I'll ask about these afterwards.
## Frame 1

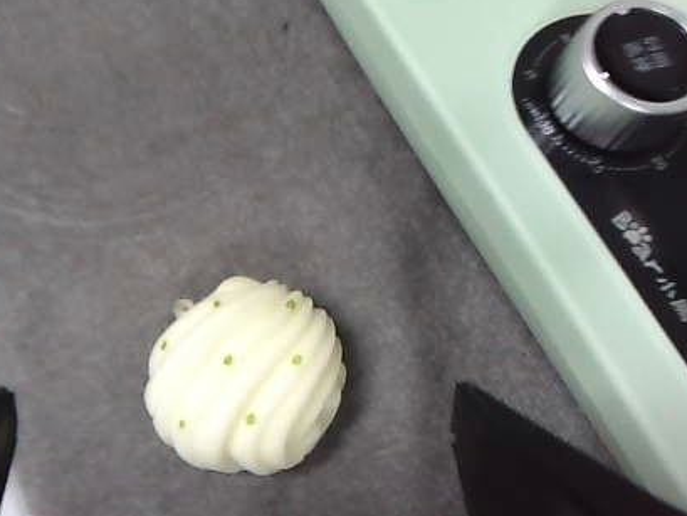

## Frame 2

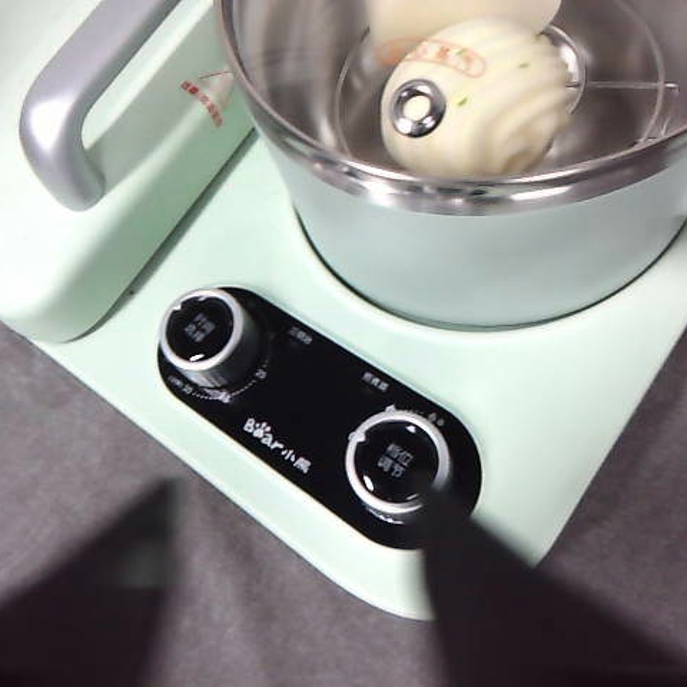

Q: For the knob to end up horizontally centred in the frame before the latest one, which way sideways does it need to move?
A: Left.
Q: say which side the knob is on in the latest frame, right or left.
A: Left.
